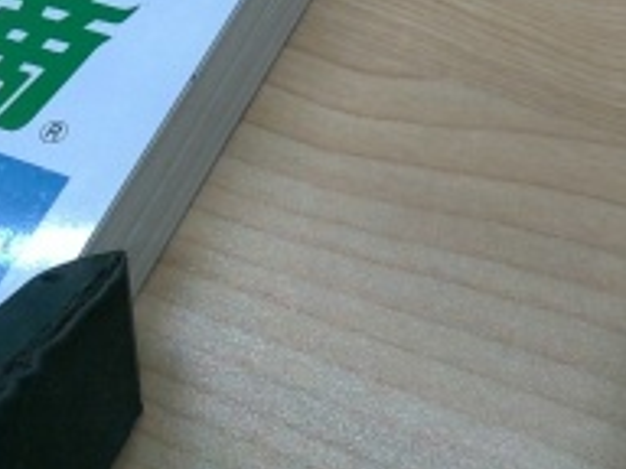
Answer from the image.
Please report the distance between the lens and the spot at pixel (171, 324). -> Estimated at 11.1 cm.
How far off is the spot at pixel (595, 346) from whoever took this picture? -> That's 10.5 cm.
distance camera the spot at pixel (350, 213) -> Maybe 11.9 cm.
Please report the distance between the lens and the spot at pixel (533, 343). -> 10.6 cm or so.
